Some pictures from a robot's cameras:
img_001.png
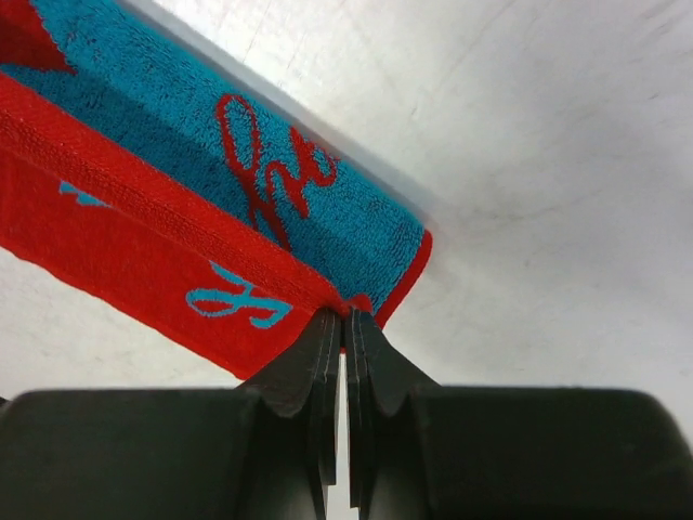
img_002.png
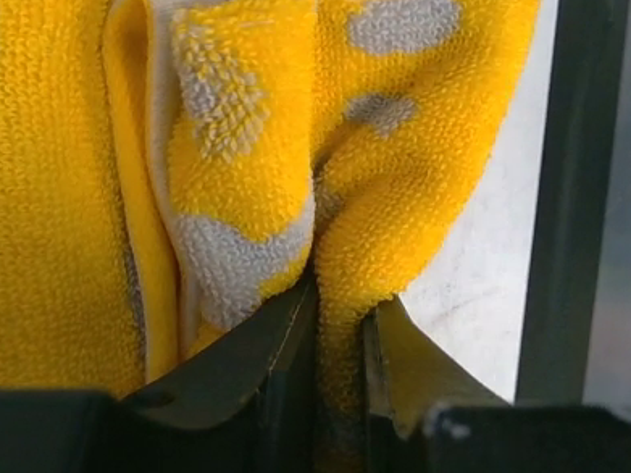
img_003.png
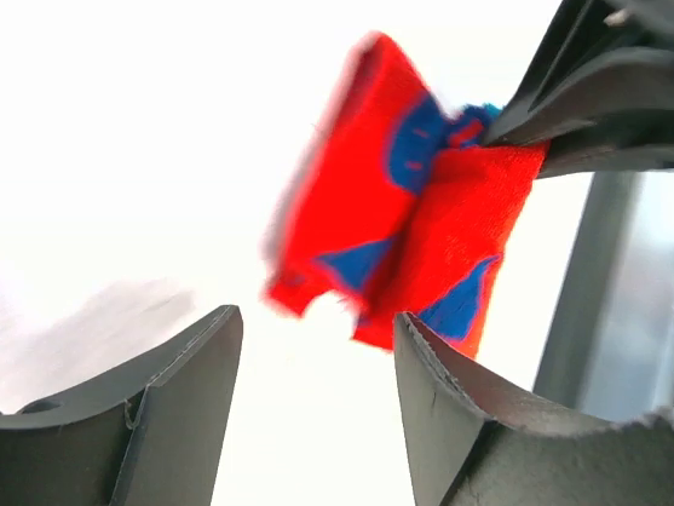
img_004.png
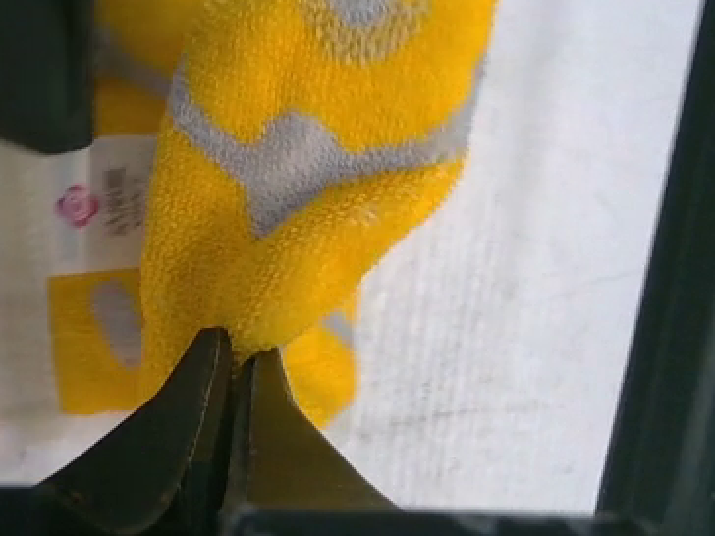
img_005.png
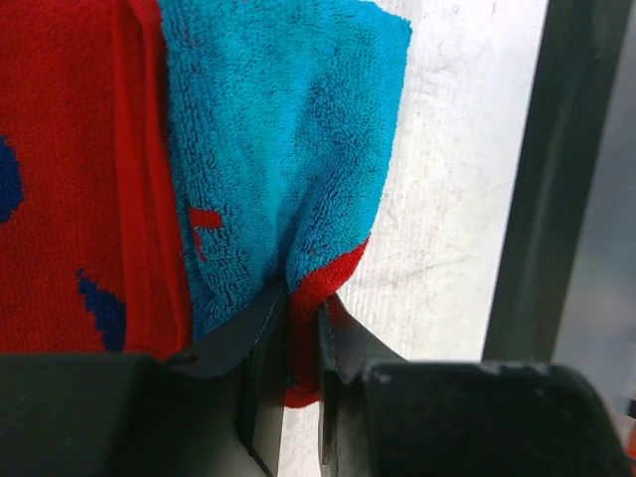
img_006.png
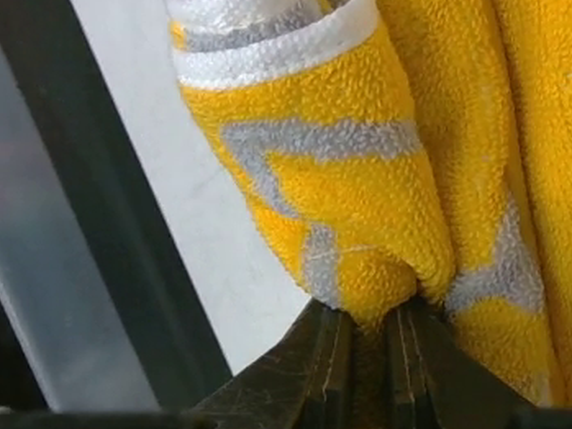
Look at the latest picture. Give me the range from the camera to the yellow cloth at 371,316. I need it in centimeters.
Roughly 11.8 centimetres from the viewpoint.
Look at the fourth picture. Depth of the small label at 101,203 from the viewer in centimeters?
The depth is 16.8 centimetres.
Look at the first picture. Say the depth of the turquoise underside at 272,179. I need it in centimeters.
Its depth is about 16.8 centimetres.
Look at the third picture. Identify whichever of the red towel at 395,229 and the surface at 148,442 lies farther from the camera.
The red towel at 395,229 is the farther one.
